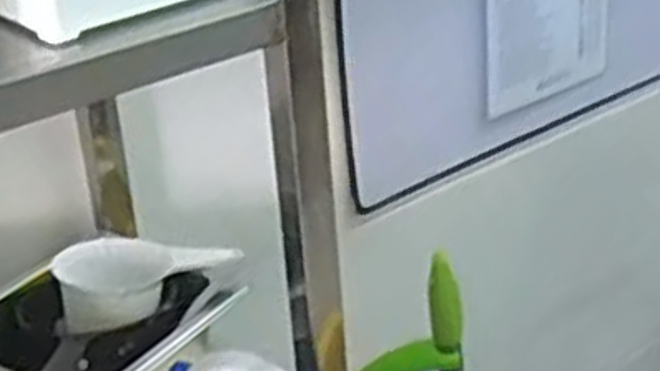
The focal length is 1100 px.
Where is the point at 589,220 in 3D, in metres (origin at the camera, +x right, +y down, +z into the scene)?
(0.345, 0.048, 1.443)

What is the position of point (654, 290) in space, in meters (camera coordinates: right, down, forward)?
(0.457, 0.150, 1.526)

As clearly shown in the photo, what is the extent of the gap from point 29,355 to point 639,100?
0.875 m

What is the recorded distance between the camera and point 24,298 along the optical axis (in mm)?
825

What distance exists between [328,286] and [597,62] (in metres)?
0.711

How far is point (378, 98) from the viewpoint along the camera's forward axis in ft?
3.685

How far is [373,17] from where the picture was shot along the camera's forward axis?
1.085 m

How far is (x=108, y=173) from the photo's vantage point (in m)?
0.928

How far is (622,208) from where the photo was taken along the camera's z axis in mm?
1443

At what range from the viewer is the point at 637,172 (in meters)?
1.436

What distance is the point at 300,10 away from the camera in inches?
24.34

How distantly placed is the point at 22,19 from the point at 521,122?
79.5 cm

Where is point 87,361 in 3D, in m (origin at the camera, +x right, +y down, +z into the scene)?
(-0.157, 0.114, 0.767)

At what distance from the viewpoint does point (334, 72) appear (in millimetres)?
1094

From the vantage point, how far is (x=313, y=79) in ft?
2.111
